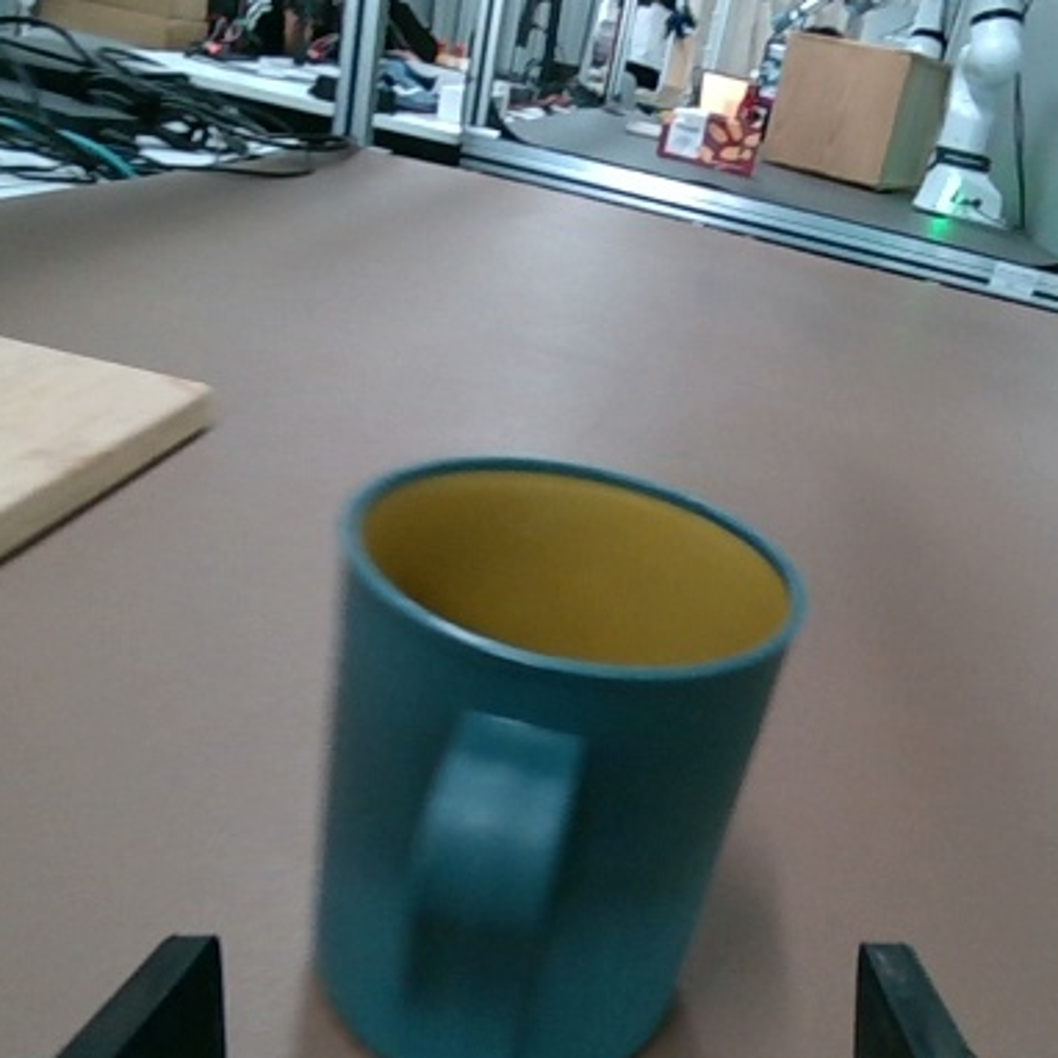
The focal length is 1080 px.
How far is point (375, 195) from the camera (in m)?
1.077
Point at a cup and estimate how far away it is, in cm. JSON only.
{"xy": [577, 787], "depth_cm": 15.1}
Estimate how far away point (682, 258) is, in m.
1.114
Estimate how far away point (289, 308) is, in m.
0.637
